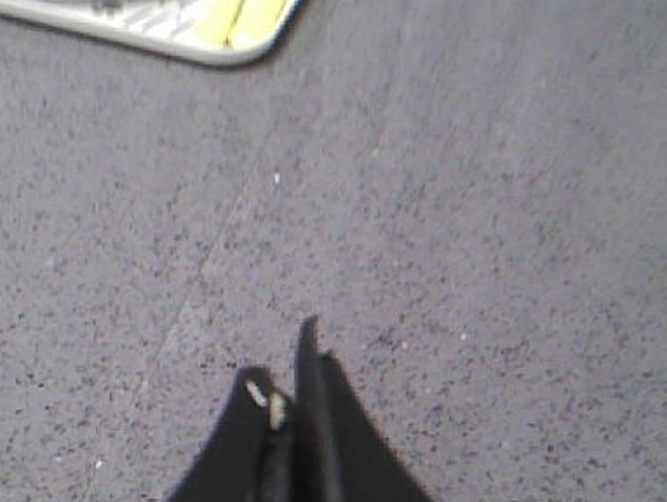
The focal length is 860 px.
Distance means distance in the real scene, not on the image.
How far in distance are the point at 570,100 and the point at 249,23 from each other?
0.633 feet

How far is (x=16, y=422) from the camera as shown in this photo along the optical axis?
11.83 inches

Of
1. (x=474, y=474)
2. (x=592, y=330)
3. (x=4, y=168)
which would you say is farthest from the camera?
(x=4, y=168)

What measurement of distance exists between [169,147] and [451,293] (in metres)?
0.16

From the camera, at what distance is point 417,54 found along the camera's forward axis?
0.52m

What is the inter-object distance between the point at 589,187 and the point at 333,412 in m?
0.37

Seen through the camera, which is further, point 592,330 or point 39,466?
point 592,330

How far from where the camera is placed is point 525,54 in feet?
1.76

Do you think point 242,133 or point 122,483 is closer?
point 122,483

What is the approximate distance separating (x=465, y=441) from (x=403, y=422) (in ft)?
0.08

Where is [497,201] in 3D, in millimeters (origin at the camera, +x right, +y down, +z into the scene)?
(80, -25, 426)

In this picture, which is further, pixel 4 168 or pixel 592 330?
pixel 4 168

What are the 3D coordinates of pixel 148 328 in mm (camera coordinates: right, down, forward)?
(-73, 31, 339)

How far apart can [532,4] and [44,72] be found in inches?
12.93

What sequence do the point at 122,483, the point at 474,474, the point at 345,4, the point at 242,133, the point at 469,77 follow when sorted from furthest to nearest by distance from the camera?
the point at 345,4 > the point at 469,77 > the point at 242,133 > the point at 474,474 > the point at 122,483

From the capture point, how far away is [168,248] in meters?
0.37

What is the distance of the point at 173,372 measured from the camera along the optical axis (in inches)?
12.80

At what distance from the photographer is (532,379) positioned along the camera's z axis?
1.138ft

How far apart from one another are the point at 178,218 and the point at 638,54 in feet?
1.08

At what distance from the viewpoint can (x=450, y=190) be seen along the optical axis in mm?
428

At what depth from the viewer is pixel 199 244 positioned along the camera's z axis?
1.235 feet

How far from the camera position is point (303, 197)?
410mm

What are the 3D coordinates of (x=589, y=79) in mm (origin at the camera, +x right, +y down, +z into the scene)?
(153, -103, 524)
